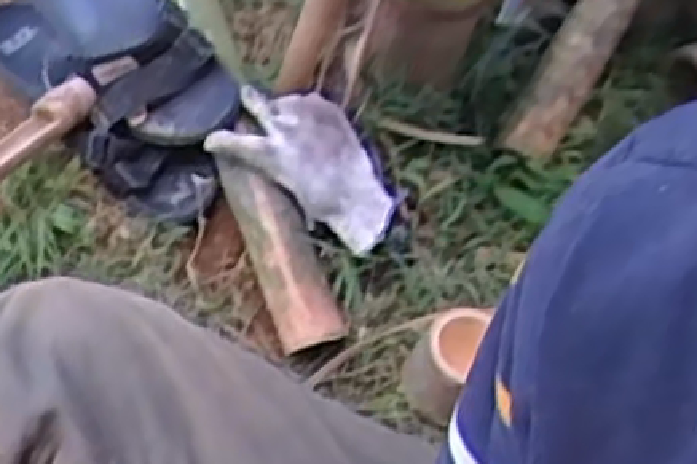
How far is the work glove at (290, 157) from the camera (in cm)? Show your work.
Edge pixels: (242, 100), (395, 209)
Actual span ≈ 16.7 cm
Apparent span = √((395 − 242)² + (209 − 100)²) = 188 px
Focal length ≈ 1070 px
Depth = focal length × actual span / apparent span = 1070 × 16.7 / 188 = 95.0 cm
